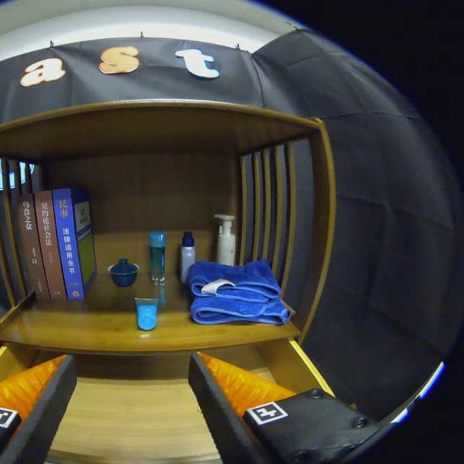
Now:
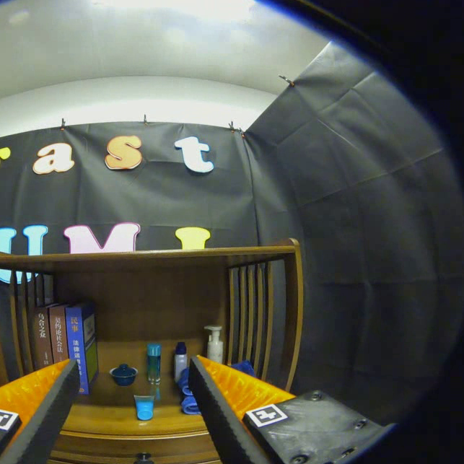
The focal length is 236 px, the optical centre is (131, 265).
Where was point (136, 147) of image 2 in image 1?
[132, 55]
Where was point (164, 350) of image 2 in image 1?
[168, 242]
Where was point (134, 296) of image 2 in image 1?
[134, 186]
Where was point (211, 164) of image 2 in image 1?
[216, 72]
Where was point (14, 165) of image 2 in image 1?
[0, 84]
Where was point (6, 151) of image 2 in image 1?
out of view
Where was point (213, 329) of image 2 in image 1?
[225, 218]
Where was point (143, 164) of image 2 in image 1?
[141, 68]
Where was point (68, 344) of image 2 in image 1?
[58, 234]
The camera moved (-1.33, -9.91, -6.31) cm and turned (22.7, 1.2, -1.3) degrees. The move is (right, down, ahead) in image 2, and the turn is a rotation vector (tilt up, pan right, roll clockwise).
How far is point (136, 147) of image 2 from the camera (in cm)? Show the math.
Match in image 1: (132, 55)
Lens distortion: too large to triangulate
Depth by eye ≈ 112.8 cm
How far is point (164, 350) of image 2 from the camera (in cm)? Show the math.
Match in image 1: (168, 242)
Lens distortion: too large to triangulate
Depth by eye ≈ 67.9 cm
